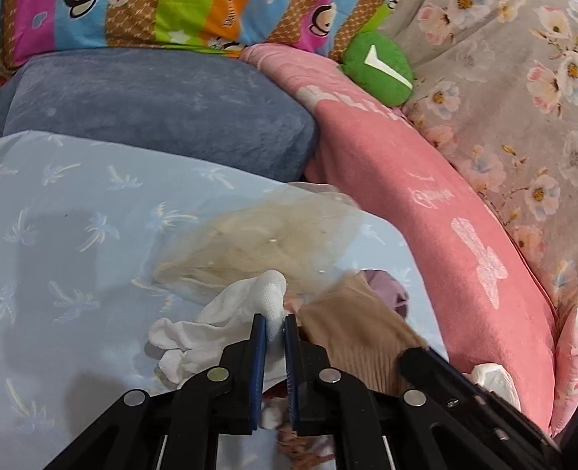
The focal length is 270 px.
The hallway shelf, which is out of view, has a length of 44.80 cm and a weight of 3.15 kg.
Which of these two is further from the camera: point (193, 351), the pale blue sheet at (49, 251)?
the pale blue sheet at (49, 251)
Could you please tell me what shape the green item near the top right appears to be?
Roughly a half circle
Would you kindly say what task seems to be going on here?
Picking up small fabric items
Looking at this photo, what's the depth of the spot at (222, 331)?
131 mm
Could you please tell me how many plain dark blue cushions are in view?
One
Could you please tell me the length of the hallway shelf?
The hallway shelf is 44.80 cm long.
